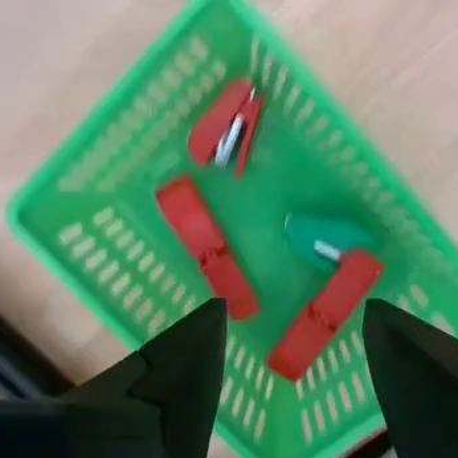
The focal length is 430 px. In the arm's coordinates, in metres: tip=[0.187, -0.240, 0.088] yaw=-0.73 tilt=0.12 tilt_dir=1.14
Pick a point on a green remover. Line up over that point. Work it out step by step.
Green remover: at (323, 241)
Spot straight below the gripper: (283, 237)
Offset right in the picture ≈ 0.017 m
Offset up in the picture ≈ 0.000 m
Picture right, in the arm's axes = (cos(yaw), sin(yaw)) = (cos(-0.73), sin(-0.73)) = (0.745, -0.667)
Picture up, in the arm's axes = (-sin(yaw), cos(yaw)) = (0.667, 0.745)
Move = offset right × picture right + offset up × picture up = 0.017 × (0.745, -0.667) + 0.000 × (0.667, 0.745) = (0.013, -0.011) m
Target = tip + move = (0.187, -0.240) + (0.013, -0.011) = (0.200, -0.251) m
Distance to move = √(0.013² + (-0.011)²) = 0.017 m
Already lined up (within 0.02 m)? 0.017 < 0.02, so yes
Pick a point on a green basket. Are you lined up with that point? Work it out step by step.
Green basket: at (98, 232)
Spot straight below the gripper: (283, 237)
Offset right in the picture ≈ -0.081 m
Offset up in the picture ≈ 0.005 m
Picture right, in the arm's axes = (cos(yaw), sin(yaw)) = (cos(-0.73), sin(-0.73)) = (0.745, -0.667)
Picture up, in the arm's axes = (-sin(yaw), cos(yaw)) = (0.667, 0.745)
Move = offset right × picture right + offset up × picture up = -0.081 × (0.745, -0.667) + 0.005 × (0.667, 0.745) = (-0.057, 0.058) m
Target = tip + move = (0.187, -0.240) + (-0.057, 0.058) = (0.130, -0.182) m
Distance to move = √((-0.057)² + 0.058²) = 0.081 m
Lined up (within 0.02 m)? 0.081 ≥ 0.02, so no
